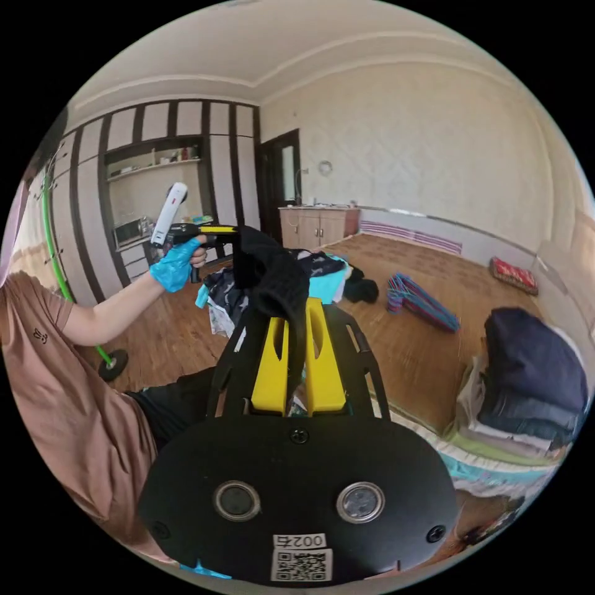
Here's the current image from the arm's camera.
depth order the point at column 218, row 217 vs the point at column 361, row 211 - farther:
The point at column 218, row 217.
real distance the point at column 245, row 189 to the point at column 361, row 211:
8.3ft.
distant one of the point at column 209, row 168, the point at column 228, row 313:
The point at column 209, row 168.
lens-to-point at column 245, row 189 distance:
10.6ft.
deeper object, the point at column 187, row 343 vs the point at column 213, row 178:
The point at column 213, row 178.
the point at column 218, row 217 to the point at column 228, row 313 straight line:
10.4ft.
